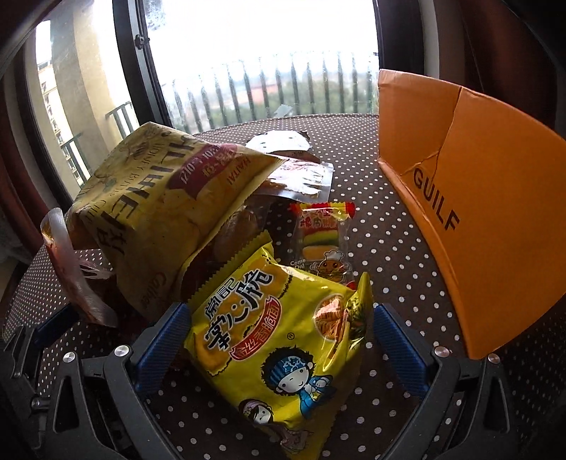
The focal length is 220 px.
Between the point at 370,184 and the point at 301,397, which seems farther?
the point at 370,184

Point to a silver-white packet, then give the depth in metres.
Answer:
[279, 142], 0.242 metres

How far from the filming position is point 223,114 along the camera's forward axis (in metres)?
0.58

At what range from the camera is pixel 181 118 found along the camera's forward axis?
0.57 metres

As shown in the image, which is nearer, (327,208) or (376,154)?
(327,208)

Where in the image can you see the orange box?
[495,212]

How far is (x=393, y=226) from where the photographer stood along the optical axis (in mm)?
161

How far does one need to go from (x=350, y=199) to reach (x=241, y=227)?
10.6 cm

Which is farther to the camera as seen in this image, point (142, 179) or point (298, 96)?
point (298, 96)

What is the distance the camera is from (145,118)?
1.600 feet

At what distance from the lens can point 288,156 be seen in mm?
226

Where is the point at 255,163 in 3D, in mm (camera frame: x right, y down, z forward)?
(-18, -58, 150)

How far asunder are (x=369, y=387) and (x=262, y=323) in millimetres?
65

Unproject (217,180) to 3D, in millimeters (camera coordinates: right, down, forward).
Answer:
(-42, -41, 135)

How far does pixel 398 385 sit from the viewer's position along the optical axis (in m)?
0.08

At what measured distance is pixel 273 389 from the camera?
2.93 inches

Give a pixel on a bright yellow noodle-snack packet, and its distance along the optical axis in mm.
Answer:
(279,340), 88 mm

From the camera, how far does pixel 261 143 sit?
0.807 ft

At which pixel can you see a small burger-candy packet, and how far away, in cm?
[324, 244], 13.5 cm

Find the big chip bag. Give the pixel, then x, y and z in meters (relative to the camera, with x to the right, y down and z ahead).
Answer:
[159, 209], at (-0.072, -0.020, 0.113)

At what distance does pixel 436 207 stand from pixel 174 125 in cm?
75.7

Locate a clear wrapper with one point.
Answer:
(301, 177)

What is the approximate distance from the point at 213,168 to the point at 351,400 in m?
0.16
